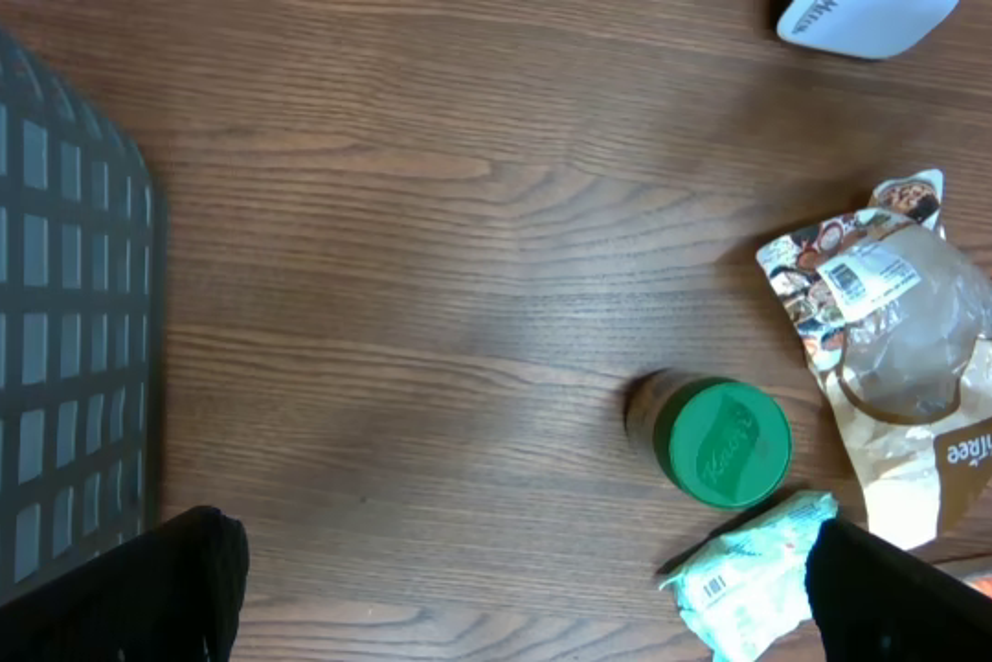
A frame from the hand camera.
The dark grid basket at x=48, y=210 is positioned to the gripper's left.
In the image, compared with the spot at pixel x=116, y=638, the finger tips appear higher.
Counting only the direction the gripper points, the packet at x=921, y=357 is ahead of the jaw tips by 9.6 inches.
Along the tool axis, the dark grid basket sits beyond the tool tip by 5.8 inches.
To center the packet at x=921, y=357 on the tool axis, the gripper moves 9.5 inches right and 3.9 inches down.
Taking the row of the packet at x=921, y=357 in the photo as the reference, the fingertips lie below it.
